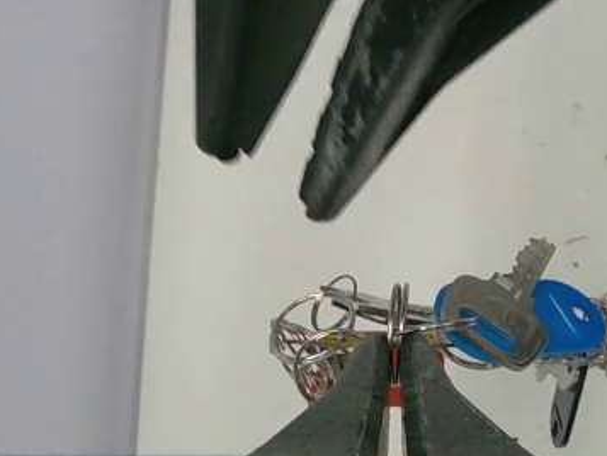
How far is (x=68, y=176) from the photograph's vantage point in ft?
2.310

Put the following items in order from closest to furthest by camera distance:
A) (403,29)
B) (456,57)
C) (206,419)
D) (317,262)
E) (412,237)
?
(403,29), (456,57), (412,237), (317,262), (206,419)

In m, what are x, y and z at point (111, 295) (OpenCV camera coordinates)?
(-0.200, 0.072, 0.734)

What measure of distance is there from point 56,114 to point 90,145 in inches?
1.71

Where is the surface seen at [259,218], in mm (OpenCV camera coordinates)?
(-39, -8, 629)

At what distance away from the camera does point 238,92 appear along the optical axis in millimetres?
97

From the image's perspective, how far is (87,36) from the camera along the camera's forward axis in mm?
720

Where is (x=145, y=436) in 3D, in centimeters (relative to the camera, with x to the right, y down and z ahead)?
(-16.3, 21.7, 71.2)

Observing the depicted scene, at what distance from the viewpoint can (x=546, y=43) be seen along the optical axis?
45.2cm

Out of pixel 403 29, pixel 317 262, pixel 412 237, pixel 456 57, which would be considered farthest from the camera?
pixel 317 262

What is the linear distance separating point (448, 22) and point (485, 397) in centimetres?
41.7

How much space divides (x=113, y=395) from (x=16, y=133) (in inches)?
11.06

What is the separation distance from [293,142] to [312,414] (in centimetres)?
52.4

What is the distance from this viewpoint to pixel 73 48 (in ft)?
2.328

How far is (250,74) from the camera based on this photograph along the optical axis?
0.320 ft

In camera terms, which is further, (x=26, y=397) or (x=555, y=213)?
(x=26, y=397)

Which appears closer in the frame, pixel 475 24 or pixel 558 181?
pixel 475 24

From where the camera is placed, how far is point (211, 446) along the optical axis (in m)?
0.642

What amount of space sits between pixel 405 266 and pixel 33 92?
15.94 inches

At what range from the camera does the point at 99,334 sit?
72.4cm

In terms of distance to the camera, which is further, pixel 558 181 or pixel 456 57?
pixel 558 181

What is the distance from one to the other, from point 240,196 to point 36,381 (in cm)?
26.8

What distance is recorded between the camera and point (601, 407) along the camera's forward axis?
0.397m
